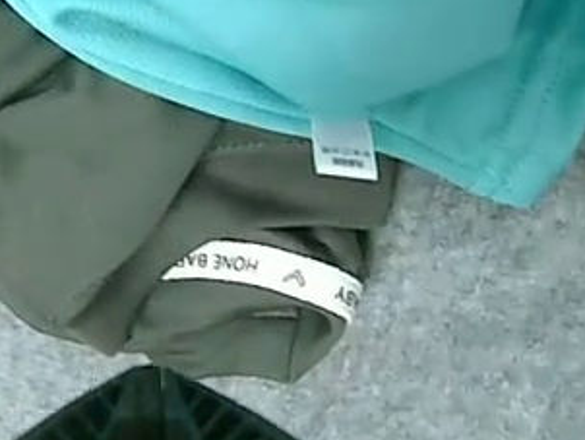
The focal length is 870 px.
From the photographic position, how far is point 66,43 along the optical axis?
173 mm

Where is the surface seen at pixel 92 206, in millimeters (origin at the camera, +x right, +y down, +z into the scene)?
(-44, -3, 190)

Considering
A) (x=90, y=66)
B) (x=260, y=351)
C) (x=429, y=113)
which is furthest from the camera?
(x=260, y=351)

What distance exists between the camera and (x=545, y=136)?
0.700 feet

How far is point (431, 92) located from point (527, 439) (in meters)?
0.098

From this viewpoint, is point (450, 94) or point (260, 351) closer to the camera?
point (450, 94)

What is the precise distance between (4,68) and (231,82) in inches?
1.87

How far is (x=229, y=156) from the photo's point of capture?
0.670 ft

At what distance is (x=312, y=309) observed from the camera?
21.5 cm

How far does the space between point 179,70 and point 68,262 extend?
5.1 cm

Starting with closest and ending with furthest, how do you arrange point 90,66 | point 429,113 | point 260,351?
point 90,66
point 429,113
point 260,351

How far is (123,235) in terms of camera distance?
0.634ft

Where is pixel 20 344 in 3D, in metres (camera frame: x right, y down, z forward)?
(-0.075, 0.034, 0.235)

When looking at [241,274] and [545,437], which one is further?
[545,437]

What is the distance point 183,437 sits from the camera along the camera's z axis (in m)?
0.116

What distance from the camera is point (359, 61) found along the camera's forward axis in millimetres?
176

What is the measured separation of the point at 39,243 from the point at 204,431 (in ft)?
0.304

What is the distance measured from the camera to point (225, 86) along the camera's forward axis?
183 mm

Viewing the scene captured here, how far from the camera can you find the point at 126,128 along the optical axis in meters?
0.185

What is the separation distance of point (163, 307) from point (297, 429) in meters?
0.053

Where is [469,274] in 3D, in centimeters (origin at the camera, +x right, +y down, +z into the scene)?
(4.5, 1.4, 22.9)

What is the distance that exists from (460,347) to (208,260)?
7.1 cm
